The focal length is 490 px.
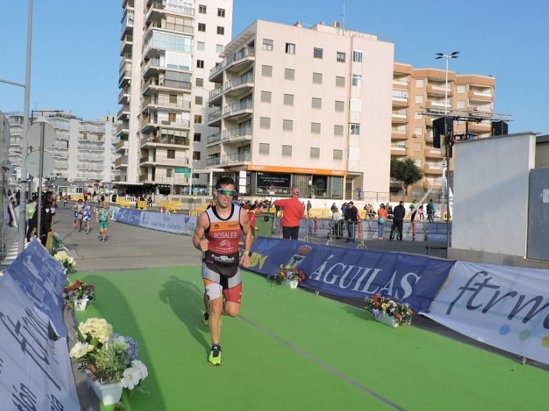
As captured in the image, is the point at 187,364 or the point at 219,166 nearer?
the point at 187,364

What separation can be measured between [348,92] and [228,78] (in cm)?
1441

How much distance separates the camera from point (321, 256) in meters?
10.5

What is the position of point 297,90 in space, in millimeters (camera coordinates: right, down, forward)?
(2593, -12873, 54343)

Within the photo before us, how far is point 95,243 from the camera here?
20121 mm

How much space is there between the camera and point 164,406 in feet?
14.4

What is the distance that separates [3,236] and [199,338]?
276 cm

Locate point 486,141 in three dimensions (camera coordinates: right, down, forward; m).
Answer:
(5.87, -1.78, 13.63)

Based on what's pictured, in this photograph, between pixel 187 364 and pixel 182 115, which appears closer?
pixel 187 364

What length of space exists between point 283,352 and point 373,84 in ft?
182

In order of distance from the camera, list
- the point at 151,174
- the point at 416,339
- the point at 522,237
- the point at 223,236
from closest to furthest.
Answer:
the point at 223,236 → the point at 416,339 → the point at 522,237 → the point at 151,174

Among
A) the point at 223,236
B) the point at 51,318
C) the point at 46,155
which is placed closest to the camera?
the point at 51,318

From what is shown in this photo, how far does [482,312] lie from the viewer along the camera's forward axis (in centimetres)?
671

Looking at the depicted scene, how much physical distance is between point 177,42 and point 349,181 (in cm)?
3396

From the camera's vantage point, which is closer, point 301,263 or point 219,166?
point 301,263

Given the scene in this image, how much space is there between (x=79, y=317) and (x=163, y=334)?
5.56ft

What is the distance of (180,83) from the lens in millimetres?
71351

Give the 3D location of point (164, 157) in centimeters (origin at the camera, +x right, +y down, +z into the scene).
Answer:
(-1595, -699, 7073)

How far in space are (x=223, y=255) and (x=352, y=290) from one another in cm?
423

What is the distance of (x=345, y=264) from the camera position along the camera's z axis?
9.69 meters

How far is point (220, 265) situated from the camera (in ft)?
18.9

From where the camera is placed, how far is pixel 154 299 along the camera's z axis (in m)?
9.05

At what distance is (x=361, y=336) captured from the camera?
6963mm
